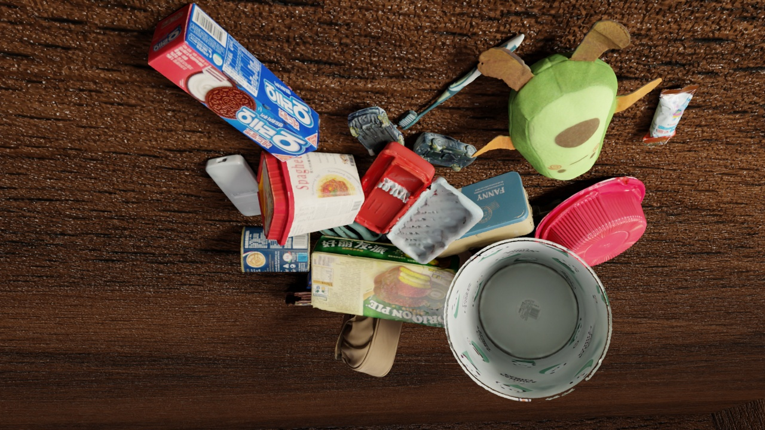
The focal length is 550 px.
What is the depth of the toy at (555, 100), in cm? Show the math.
Endpoints: (495, 77), (660, 77)
Real span ≈ 19.2 cm
Apparent span = 660 - 495 = 165 px
Distance from the camera = focal length * real span / apparent span = 550 * 19.2 / 165 = 64.0 cm
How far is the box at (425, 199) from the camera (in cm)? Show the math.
Endpoints: (365, 172), (460, 238)
Real span ≈ 16.0 cm
Apparent span = sqrt((460 - 365)^2 + (238 - 172)^2) = 116 px
Distance from the camera = focal length * real span / apparent span = 550 * 16.0 / 116 = 75.9 cm
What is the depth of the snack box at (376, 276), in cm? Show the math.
Endpoints: (310, 269), (448, 290)
Real span ≈ 23.1 cm
Apparent span = sqrt((448 - 310)^2 + (290 - 269)^2) = 140 px
Distance from the camera = focal length * real span / apparent span = 550 * 23.1 / 140 = 90.8 cm
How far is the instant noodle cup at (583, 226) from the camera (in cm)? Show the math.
Endpoints: (536, 238), (640, 180)
Real span ≈ 19.2 cm
Apparent span = sqrt((640 - 536)^2 + (238 - 180)^2) = 119 px
Distance from the camera = focal length * real span / apparent span = 550 * 19.2 / 119 = 88.7 cm
